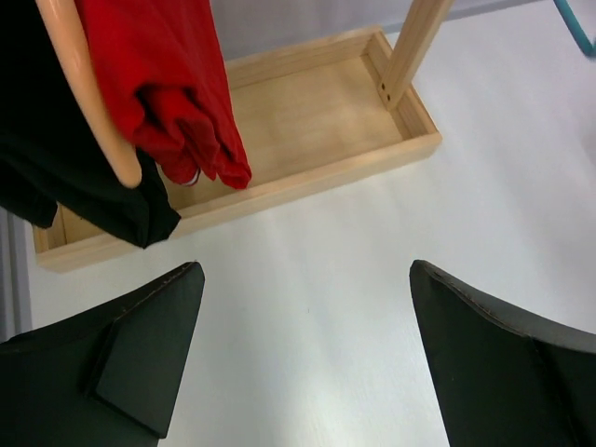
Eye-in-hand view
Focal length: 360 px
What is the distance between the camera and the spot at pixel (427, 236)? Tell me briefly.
It's 53.2cm away.
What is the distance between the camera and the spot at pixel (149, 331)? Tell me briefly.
It's 10.2cm away.
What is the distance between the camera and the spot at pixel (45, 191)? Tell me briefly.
It's 20.8cm away.
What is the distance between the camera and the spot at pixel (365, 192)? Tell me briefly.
It's 55.4cm away.
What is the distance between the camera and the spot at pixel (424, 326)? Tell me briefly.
It's 13.4cm away.
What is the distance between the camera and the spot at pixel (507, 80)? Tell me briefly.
It's 63.9cm away.
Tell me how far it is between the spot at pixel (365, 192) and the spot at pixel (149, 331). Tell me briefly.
About 47.8cm.
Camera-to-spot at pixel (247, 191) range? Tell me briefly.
Its depth is about 49.8cm.
